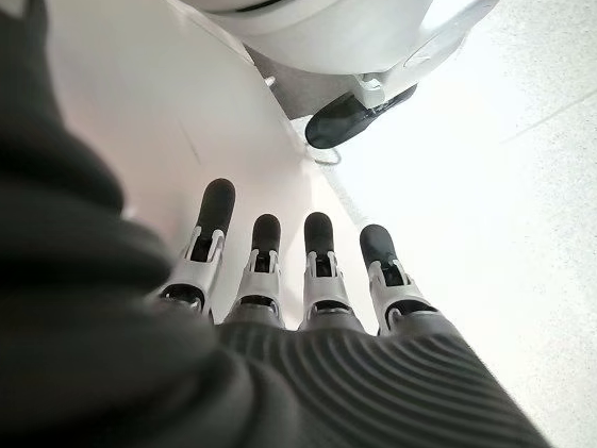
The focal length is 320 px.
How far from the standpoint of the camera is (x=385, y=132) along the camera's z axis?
1.687ft

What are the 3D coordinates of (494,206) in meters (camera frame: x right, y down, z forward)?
(0.293, -0.025, 0.511)

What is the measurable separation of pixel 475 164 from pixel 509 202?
77 millimetres

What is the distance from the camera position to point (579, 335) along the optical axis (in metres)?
0.525

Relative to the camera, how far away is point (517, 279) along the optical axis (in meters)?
0.527

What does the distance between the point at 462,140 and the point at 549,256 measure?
21.9 centimetres

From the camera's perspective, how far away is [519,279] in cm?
52.6

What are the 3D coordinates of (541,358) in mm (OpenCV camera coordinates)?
(391, 218, 543)

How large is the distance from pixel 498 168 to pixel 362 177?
0.628ft

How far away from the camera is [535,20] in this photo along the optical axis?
453 mm

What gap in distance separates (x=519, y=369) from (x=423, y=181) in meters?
0.355

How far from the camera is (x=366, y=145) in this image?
52.3 cm

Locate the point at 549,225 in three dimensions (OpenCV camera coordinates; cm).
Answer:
(36.7, 0.2, 50.3)

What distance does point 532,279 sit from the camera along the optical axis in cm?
52.2

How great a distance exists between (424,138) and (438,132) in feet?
0.070

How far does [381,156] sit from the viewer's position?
52.3cm

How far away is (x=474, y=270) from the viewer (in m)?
0.536

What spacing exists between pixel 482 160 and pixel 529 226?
0.122m
